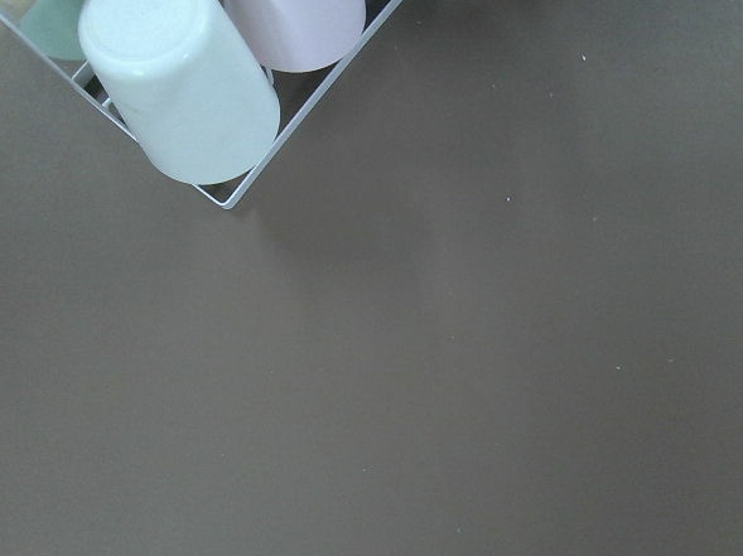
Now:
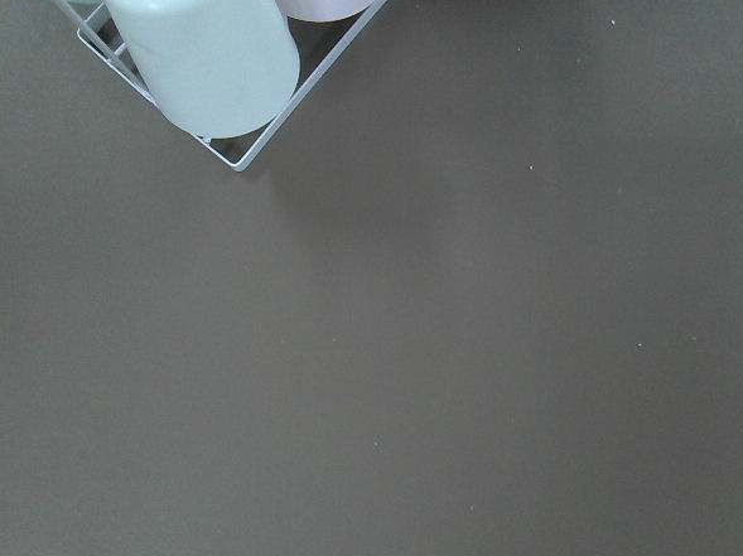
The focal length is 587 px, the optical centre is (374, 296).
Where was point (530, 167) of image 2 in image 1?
[507, 198]
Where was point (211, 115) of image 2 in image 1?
[196, 165]
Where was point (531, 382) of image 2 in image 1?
[514, 406]
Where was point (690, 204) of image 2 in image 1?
[663, 230]
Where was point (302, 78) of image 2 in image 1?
[283, 123]
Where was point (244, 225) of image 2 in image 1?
[233, 260]
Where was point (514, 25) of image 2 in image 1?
[488, 63]
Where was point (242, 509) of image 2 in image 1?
[237, 536]
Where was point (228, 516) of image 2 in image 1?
[223, 542]
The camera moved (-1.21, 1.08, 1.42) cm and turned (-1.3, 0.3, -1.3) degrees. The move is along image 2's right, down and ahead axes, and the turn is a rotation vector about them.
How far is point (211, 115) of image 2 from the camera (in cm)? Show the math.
In image 1: (196, 165)
Lens distortion: small
Corrected for the turn = (196, 165) rotated by (1.3, -0.3, 1.3) degrees = (195, 147)
Parallax in y = 147 − 115 = 32 px
Pixels from centre = 147 − 296 = -149 px
Depth = (focal length × move down − pixels from centre × move ahead) / parallax = (587 × 1.08 − (-149) × 1.42) / 32 = (633.96 − (-211.58)) / 32 = 845.54 / 32 = 26.4 cm
